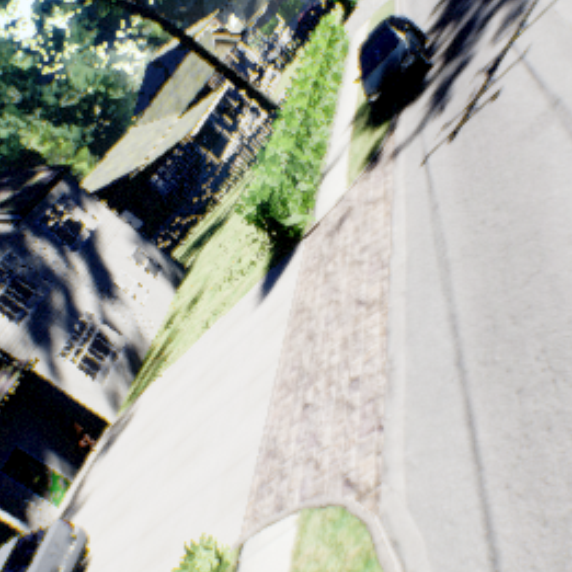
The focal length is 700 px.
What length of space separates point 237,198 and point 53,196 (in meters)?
8.78

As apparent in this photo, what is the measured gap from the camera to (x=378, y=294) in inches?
490

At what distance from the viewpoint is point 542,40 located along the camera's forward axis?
1410cm

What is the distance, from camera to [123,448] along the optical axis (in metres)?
20.2

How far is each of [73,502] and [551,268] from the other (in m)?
16.8

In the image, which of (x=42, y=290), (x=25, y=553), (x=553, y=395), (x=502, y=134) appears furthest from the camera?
(x=42, y=290)

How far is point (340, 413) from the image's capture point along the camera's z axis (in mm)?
10672

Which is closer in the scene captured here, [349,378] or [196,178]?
[349,378]

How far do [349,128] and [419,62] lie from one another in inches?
167

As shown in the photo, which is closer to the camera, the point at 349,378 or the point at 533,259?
the point at 533,259

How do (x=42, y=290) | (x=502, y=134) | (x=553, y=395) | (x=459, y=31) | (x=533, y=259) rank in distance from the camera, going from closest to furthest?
(x=553, y=395) < (x=533, y=259) < (x=502, y=134) < (x=459, y=31) < (x=42, y=290)

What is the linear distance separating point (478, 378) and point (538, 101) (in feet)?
20.3

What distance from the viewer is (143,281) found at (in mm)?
29494

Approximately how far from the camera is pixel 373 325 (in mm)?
11770

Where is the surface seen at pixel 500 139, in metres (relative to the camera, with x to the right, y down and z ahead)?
(3.84, -2.64, 12.58)

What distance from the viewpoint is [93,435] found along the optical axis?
24123 mm

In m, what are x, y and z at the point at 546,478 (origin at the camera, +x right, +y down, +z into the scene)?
(2.43, 1.79, 6.60)

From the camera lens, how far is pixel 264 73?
185 feet

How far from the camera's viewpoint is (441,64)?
1927 centimetres

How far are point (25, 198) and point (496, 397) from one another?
2413cm

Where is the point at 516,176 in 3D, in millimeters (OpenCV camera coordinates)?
(3637, -1743, 11130)

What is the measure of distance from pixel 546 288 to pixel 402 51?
12.8 meters

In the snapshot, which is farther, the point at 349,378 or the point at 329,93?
the point at 329,93
